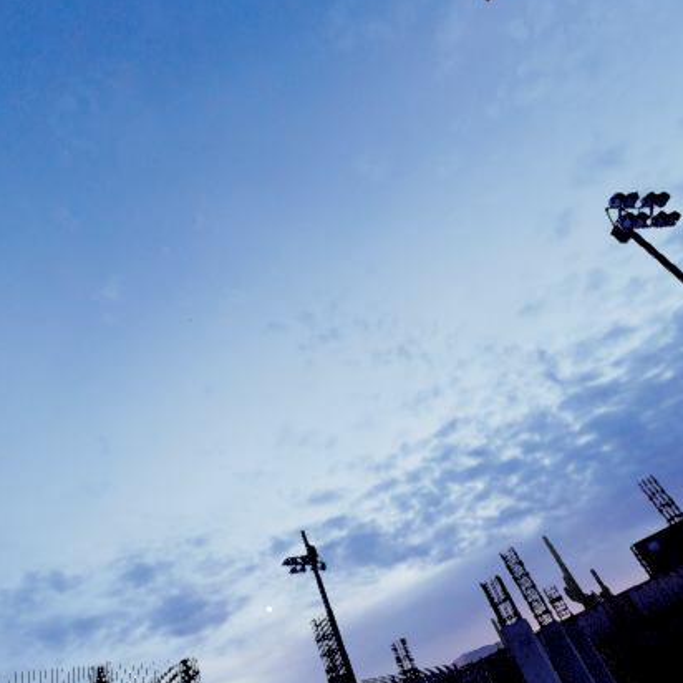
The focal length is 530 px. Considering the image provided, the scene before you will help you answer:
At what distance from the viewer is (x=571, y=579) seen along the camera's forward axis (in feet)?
165

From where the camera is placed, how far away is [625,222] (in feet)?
64.1

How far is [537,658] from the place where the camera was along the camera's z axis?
12.4 m

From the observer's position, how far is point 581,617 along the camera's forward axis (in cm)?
3917
